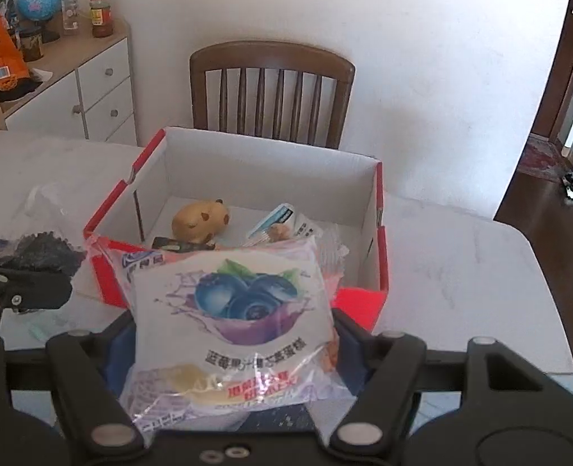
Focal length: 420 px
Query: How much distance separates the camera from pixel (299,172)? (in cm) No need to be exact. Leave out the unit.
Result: 51
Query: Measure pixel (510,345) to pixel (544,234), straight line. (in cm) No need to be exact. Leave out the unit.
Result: 180
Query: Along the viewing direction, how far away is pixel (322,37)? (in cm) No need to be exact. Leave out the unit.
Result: 108
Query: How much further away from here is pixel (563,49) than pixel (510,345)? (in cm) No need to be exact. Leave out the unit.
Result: 178
